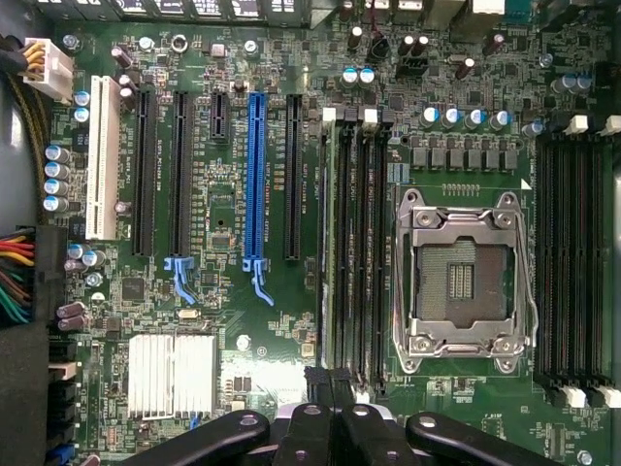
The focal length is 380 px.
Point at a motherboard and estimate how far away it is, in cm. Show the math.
Location: (372, 262)
Edge pixels: (69, 233), (611, 233)
Span in pixels = 611 - 69 = 542 px
Physical span ≈ 30.6 cm
Depth = focal length × physical span / span in pixels = 380 × 30.6 / 542 = 21.5 cm
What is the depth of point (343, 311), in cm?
21.3
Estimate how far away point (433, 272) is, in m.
0.214
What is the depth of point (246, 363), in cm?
21.2
